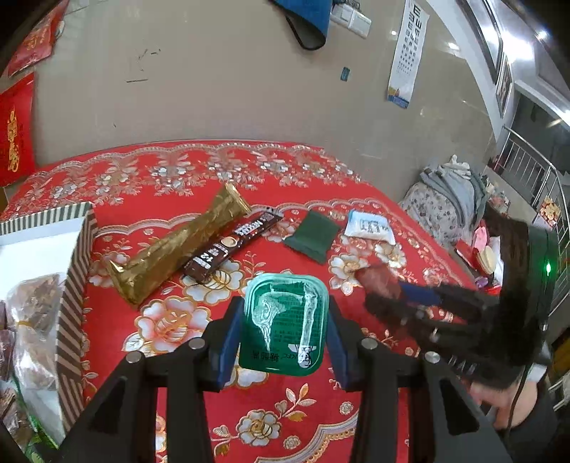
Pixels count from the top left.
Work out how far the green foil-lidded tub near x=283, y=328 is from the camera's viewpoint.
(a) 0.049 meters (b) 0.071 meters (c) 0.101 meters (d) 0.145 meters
c
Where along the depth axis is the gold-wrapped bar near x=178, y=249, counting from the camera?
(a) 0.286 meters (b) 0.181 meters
b
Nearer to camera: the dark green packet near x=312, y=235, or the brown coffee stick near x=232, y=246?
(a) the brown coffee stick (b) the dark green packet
a
